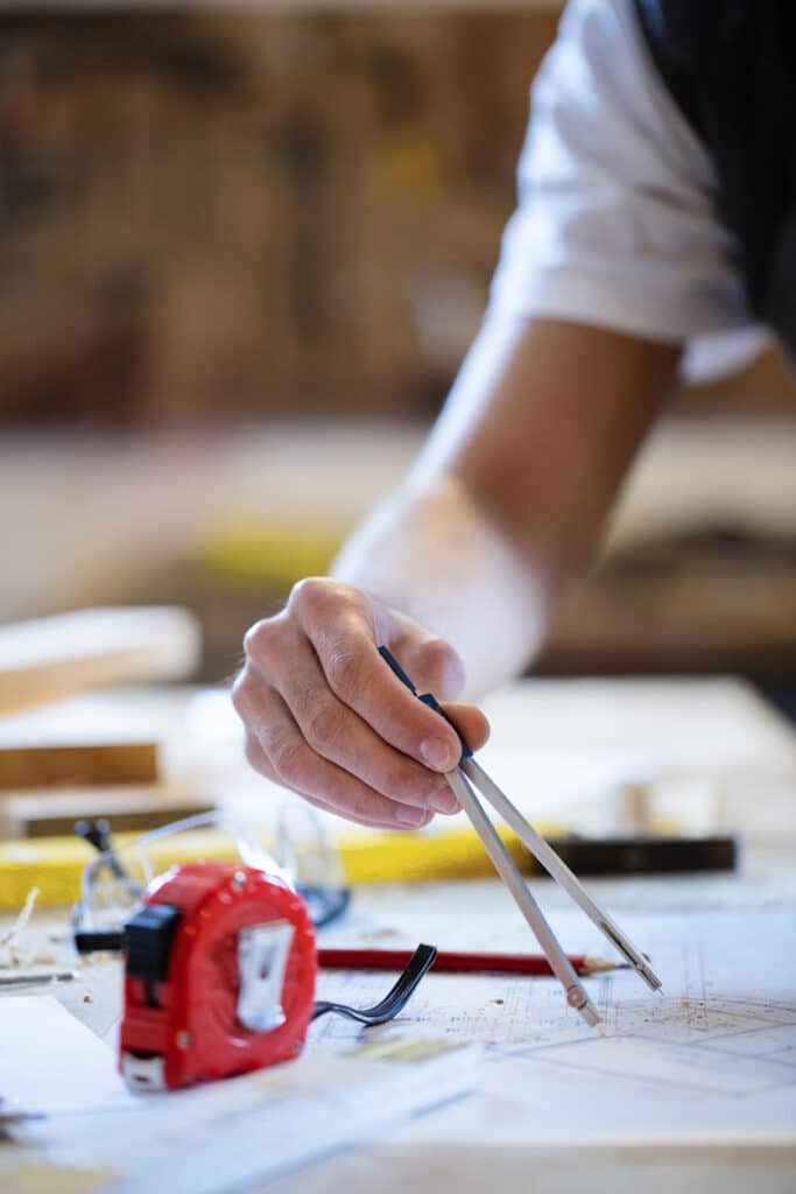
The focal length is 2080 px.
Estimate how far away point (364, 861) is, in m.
1.00
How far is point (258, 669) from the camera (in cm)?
82.0
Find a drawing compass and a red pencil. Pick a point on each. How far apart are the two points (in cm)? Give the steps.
Drawing compass: at (540, 851), depth ≈ 75.1 cm
Red pencil: at (456, 961), depth ≈ 81.3 cm
Difference across the image ≈ 5.8 cm
Depth difference = 81.3 − 75.1 = 6.2 cm
Straight-line distance = √(difference across the image² + depth difference²) = √(5.8² + 6.2²) = 8.5 cm
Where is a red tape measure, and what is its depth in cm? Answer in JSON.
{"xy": [215, 977], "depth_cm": 65.3}
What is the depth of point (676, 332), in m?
1.14
